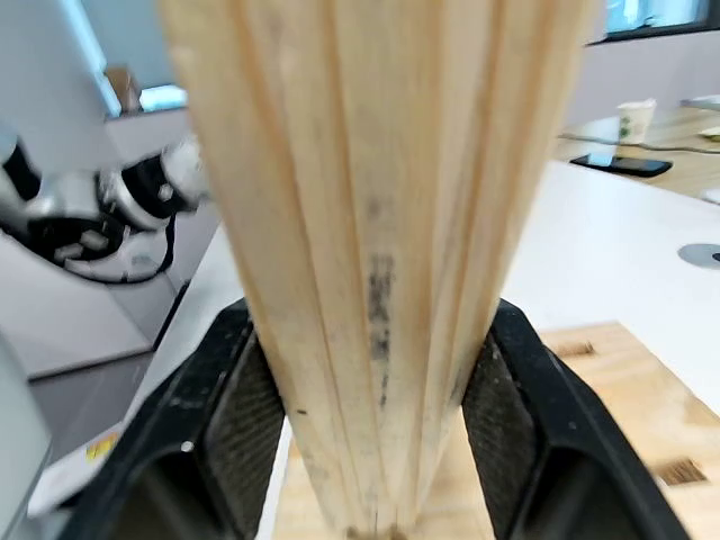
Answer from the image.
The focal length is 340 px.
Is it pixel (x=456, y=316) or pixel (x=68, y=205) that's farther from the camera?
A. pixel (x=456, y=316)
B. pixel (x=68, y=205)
B
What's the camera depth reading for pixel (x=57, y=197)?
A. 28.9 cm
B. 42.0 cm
A
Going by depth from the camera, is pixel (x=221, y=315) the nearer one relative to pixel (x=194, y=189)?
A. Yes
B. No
A
